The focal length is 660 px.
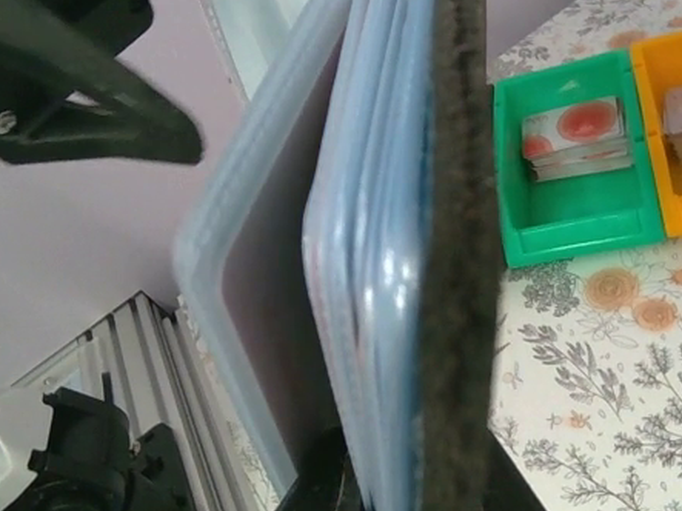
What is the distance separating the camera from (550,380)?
0.470 m

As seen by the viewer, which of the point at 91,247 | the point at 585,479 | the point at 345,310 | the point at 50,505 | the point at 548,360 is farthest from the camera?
the point at 91,247

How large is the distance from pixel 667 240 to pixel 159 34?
1.648ft

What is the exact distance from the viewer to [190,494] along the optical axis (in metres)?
0.553

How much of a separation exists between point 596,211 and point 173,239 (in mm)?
465

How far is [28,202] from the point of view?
687 millimetres

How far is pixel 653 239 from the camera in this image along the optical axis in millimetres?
469

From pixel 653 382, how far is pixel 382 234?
0.440 meters

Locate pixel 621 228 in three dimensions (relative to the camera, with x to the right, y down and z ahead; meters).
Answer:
(0.210, -0.020, 0.476)

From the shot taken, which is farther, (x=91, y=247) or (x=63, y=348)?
(x=63, y=348)

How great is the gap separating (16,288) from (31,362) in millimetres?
102

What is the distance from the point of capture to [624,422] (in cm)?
42.4

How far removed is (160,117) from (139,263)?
2.113 ft

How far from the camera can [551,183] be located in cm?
58.6

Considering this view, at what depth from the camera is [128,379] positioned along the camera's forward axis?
2.299ft

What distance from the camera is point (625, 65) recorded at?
1.734 ft

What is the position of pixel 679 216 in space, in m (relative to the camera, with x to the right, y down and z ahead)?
(0.244, -0.028, 0.453)

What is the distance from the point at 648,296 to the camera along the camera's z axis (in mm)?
472

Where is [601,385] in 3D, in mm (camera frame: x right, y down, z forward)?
(181, 90, 448)

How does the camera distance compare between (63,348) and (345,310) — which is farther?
(63,348)

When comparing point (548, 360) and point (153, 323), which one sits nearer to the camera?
point (548, 360)

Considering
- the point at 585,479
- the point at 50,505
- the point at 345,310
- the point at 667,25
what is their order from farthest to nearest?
the point at 667,25, the point at 50,505, the point at 585,479, the point at 345,310

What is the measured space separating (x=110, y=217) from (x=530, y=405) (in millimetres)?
486
